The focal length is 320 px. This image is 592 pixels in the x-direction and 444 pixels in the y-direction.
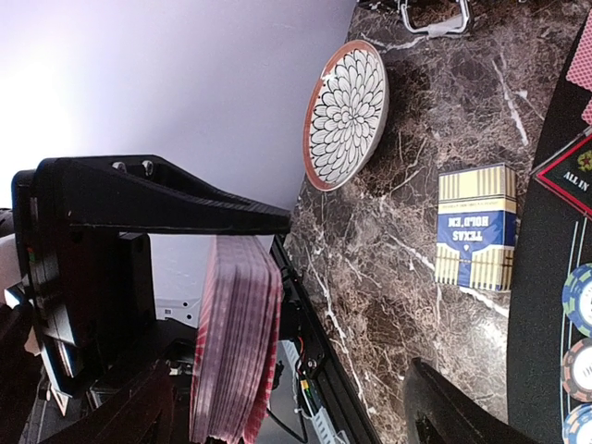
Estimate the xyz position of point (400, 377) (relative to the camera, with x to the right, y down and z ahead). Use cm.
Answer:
(11.3, 15.6, 27.9)

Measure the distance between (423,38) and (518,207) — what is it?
0.716 feet

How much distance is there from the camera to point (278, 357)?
560mm

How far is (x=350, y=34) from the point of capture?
44.3 centimetres

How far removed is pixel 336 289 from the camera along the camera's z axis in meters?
0.42

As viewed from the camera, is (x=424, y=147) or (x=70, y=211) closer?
(x=70, y=211)

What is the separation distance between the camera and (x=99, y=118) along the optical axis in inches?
17.70

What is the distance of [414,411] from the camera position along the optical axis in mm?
83

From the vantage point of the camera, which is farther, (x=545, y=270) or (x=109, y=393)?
(x=545, y=270)

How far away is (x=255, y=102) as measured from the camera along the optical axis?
0.52m

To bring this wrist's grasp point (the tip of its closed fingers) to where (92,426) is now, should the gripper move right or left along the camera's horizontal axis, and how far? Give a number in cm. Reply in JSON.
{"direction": "left", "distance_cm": 4.5}

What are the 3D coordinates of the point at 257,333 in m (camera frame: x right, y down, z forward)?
(-0.007, 0.026, 0.072)

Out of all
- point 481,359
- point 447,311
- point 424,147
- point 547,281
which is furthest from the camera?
point 424,147

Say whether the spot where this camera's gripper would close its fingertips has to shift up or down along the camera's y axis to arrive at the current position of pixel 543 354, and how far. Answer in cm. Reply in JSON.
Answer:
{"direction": "down", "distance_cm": 3.6}

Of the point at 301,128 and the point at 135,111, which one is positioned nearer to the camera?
the point at 135,111

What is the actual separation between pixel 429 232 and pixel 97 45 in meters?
0.54

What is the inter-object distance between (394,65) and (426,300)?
27.1 centimetres

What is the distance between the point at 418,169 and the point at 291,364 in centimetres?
38.3

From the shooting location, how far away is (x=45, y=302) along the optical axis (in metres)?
0.09

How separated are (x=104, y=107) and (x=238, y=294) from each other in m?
0.52

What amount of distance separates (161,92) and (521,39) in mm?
494

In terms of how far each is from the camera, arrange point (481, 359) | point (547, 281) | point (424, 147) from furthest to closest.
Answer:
1. point (424, 147)
2. point (481, 359)
3. point (547, 281)

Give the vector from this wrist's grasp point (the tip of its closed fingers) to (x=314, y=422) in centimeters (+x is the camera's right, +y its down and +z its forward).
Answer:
(4.0, 24.8, 31.8)

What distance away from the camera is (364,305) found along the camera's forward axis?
356 millimetres

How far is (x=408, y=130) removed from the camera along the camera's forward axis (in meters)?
0.31

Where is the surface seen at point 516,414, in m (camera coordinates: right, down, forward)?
(0.162, 0.136, 0.155)

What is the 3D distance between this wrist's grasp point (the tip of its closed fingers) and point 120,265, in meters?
0.09
